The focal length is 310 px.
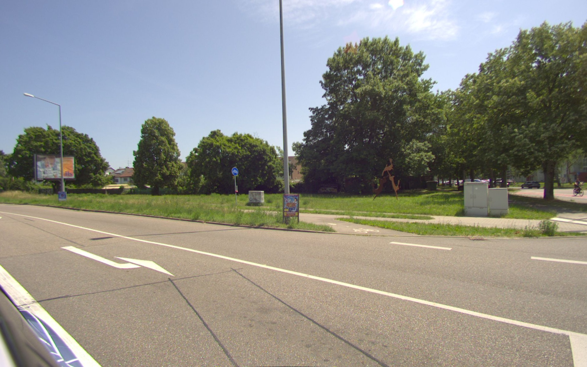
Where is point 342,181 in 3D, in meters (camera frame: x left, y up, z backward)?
(-9.42, 0.21, -53.94)

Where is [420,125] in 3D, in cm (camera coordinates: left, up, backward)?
(-1660, 704, -3860)

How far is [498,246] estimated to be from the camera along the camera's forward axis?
298 inches

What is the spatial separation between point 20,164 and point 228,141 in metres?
51.5

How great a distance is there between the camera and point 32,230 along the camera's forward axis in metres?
11.7

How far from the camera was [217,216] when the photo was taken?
49.3 feet

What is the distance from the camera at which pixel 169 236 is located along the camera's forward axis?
32.2ft

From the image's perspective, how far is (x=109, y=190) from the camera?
71867mm

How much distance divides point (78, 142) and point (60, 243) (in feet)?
228

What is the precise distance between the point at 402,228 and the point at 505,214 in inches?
305

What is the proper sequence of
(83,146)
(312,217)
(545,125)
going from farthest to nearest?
(83,146), (545,125), (312,217)

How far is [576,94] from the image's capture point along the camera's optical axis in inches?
711

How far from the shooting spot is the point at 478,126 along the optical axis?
74.3 ft

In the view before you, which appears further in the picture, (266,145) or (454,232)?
(266,145)

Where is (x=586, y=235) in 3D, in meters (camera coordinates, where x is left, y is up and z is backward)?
(-8.54, -1.50, -8.77)

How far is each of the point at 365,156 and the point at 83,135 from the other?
64182 millimetres

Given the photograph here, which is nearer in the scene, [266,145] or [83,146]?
[266,145]

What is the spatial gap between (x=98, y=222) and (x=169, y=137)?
4986cm

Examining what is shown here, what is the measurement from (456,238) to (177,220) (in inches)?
471

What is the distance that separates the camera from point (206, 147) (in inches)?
1850

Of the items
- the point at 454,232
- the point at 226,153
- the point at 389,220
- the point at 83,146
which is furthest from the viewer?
the point at 83,146

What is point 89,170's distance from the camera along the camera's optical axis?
7102 cm

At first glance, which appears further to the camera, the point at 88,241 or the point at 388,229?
the point at 388,229
